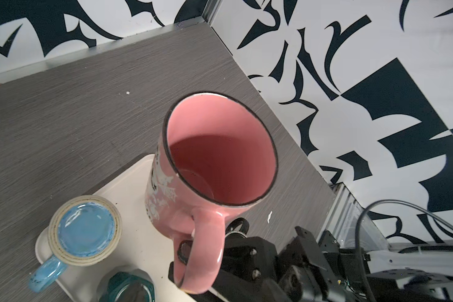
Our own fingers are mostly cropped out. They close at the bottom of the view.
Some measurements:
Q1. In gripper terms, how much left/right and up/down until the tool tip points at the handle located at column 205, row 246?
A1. Right 0.4 cm, then up 0.1 cm

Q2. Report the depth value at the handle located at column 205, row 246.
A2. 11.8 cm

